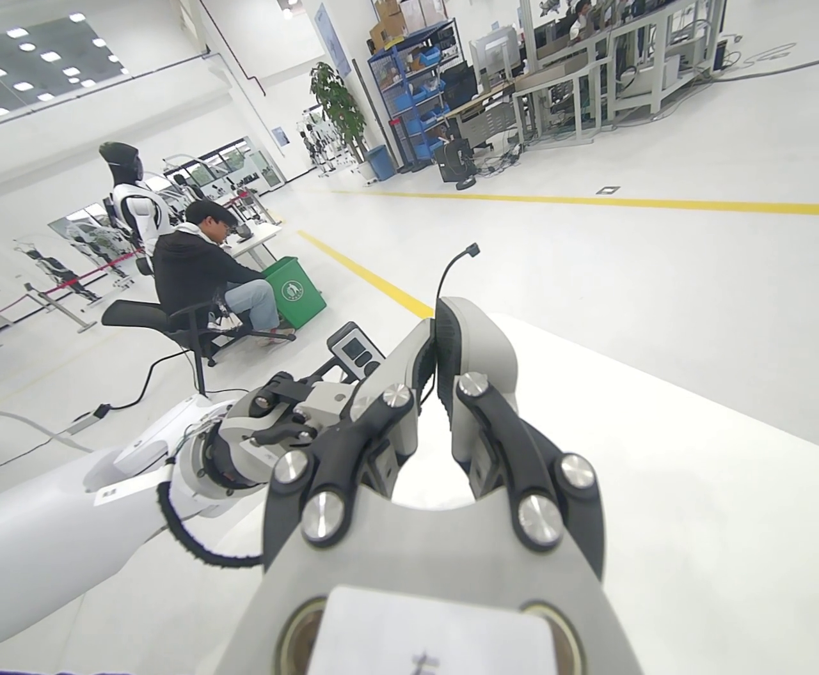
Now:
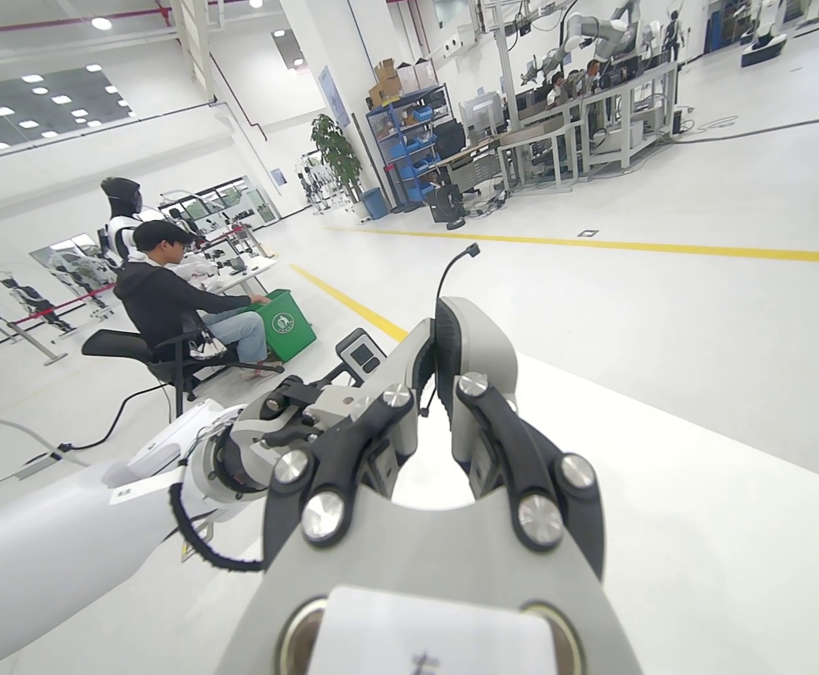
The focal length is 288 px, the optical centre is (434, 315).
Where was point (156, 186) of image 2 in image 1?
[158, 151]
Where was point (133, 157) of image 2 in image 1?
[132, 119]
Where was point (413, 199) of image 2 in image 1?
[420, 156]
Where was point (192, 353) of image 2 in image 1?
[210, 324]
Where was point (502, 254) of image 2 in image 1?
[514, 216]
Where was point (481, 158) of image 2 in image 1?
[494, 106]
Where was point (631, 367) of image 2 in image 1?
[643, 334]
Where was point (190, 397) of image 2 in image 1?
[211, 363]
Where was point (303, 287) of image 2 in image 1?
[311, 254]
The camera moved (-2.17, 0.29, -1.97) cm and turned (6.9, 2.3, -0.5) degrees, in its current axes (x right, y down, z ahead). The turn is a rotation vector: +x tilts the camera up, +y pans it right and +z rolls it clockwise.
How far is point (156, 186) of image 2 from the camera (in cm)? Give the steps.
In image 1: (158, 151)
Lens distortion: small
Corrected for the turn = (158, 151) rotated by (-6.9, -2.3, 0.5) degrees = (154, 187)
Parallax in x = 154 - 156 = -2 px, too small to triangulate
Depth by eye: about 528.6 cm
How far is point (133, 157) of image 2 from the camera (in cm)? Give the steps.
In image 1: (132, 119)
Lens distortion: small
Corrected for the turn = (132, 119) rotated by (-6.9, -2.3, 0.5) degrees = (132, 157)
Parallax in x = 132 - 133 = -1 px, too small to triangulate
Depth by eye: about 503.5 cm
